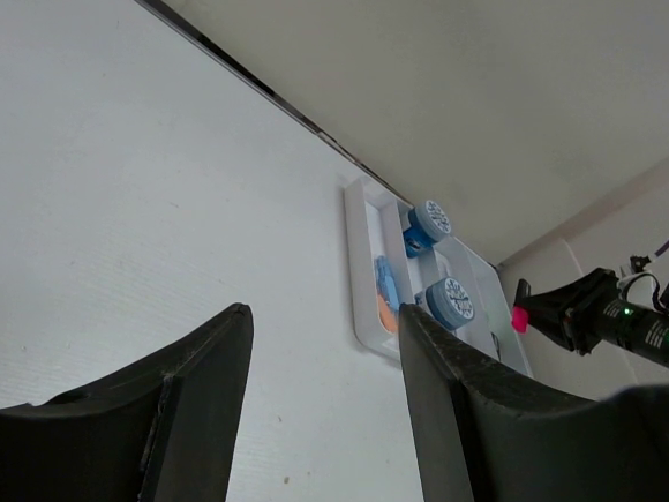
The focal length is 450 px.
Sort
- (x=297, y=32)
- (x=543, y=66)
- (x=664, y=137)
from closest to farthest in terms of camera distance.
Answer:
(x=297, y=32) < (x=543, y=66) < (x=664, y=137)

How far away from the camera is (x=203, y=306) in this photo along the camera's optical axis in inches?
14.60

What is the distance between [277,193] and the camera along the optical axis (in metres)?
0.53

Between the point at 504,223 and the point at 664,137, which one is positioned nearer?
the point at 664,137

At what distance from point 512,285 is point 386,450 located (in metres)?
0.69

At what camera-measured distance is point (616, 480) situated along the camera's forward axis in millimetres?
37

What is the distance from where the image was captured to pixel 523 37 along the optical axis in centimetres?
63.6

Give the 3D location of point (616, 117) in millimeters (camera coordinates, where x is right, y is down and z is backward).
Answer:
(474, -225, -749)

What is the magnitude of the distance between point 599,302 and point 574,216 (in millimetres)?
428

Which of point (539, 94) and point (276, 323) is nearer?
point (276, 323)

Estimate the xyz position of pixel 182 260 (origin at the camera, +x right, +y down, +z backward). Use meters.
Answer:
(-0.128, 0.008, -0.381)

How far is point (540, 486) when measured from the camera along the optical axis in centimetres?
5.0

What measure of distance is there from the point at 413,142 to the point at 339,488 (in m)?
0.57

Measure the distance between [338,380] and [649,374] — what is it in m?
0.61

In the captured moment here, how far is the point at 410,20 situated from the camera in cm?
61.1

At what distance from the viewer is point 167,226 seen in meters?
0.39

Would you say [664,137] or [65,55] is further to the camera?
[664,137]

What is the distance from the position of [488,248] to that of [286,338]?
0.70 m

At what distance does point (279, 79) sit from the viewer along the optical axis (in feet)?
2.19

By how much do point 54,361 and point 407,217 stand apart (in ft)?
1.65

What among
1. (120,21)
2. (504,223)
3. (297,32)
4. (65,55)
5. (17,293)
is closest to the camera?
(17,293)

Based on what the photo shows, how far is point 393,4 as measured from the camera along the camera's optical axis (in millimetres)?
593

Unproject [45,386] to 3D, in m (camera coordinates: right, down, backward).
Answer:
(-0.168, 0.078, -0.260)
